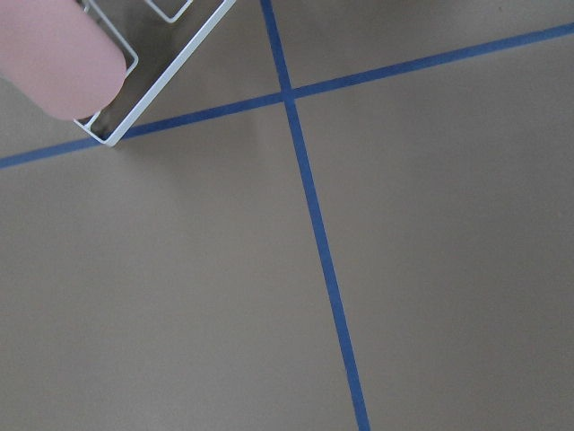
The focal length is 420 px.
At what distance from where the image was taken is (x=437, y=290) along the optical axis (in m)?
0.390

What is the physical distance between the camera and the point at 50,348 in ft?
1.326

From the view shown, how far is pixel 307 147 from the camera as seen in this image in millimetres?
402

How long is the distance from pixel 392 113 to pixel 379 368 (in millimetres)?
241

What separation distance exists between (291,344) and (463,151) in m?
0.244

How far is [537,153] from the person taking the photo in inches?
15.43

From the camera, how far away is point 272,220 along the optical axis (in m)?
0.400

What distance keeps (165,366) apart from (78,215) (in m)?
0.169

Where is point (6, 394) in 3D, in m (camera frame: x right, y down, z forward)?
(-0.274, 0.172, 0.404)

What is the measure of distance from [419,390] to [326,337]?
0.098 m

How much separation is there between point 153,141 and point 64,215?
0.374 feet

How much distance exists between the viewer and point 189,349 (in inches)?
15.69

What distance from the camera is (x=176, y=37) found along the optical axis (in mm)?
410

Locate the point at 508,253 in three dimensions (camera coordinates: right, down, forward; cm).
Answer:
(20.7, 3.3, 38.9)

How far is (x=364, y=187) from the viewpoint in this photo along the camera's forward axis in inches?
15.65

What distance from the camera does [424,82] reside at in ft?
1.310

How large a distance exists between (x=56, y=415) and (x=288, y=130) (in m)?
0.356

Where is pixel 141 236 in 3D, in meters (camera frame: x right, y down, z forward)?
(-0.142, 0.018, 0.405)
